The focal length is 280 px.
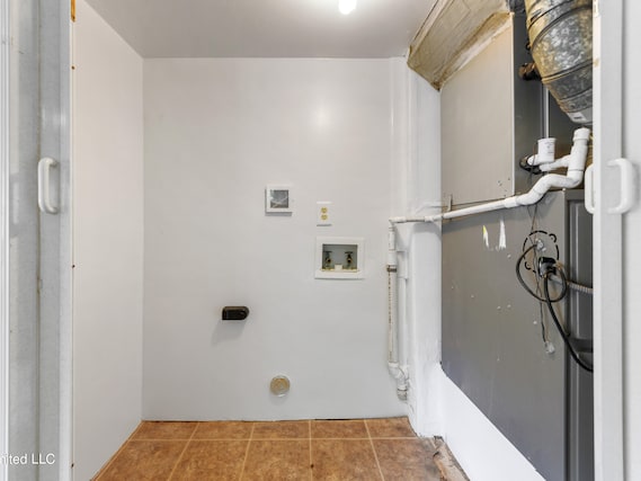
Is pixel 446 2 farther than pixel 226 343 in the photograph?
No

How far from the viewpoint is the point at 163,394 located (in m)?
1.68

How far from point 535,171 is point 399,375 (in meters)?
1.25

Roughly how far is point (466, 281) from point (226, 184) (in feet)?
4.57

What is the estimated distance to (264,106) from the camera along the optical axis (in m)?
1.70

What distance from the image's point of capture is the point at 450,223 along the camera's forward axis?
1.48 m

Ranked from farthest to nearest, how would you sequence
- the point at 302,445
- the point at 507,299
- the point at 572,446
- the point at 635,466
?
1. the point at 302,445
2. the point at 507,299
3. the point at 572,446
4. the point at 635,466

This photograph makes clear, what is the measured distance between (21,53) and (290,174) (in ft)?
4.15

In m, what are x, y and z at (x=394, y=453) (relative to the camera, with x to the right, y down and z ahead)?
(0.38, 1.08, 1.45)

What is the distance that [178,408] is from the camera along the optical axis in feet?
5.50

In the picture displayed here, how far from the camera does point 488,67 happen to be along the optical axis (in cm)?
115

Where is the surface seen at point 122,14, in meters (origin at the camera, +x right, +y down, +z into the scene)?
(-0.94, -1.07, 1.33)

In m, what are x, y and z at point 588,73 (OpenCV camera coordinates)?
(0.72, -0.45, 0.77)

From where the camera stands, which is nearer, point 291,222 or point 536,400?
point 536,400

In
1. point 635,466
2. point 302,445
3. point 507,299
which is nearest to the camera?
point 635,466

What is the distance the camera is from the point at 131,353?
1.57 m

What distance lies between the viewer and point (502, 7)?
1.04 metres

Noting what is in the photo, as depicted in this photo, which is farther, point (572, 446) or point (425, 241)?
point (425, 241)

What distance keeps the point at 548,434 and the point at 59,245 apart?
1.34m

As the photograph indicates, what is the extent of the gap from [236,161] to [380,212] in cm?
92

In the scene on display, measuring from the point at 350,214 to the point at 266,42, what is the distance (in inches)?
41.7

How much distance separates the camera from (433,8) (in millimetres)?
1329

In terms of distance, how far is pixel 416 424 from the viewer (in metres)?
1.59
